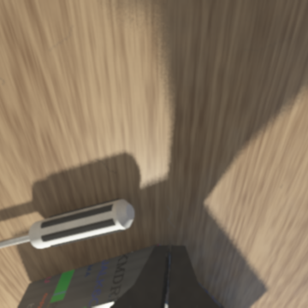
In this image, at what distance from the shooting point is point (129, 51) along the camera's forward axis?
0.290 feet

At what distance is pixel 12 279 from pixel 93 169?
4.77 inches

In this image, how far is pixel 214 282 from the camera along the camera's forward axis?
0.172m

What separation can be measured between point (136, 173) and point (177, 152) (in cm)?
2.2

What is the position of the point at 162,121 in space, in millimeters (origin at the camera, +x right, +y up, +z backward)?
(4, 12, -103)

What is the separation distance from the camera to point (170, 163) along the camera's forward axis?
115 millimetres

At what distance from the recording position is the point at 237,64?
8.5 centimetres

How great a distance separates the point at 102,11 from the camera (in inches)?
3.25

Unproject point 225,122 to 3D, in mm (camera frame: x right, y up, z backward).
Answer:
(26, 12, -99)

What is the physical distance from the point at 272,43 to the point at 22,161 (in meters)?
0.107

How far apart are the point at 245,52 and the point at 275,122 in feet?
0.095

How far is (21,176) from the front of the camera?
13.1 centimetres

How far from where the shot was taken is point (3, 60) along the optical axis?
9.7cm

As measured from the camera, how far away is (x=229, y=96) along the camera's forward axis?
3.62 inches
